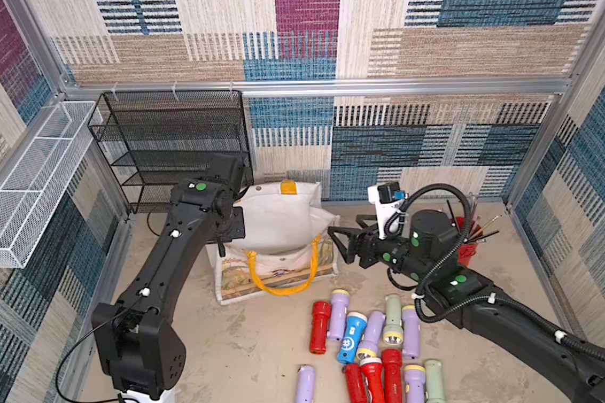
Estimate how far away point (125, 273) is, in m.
1.088
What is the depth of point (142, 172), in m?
1.145
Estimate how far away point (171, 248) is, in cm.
55.9
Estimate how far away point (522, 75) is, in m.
0.961
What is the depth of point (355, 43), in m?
0.899
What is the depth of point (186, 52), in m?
0.901
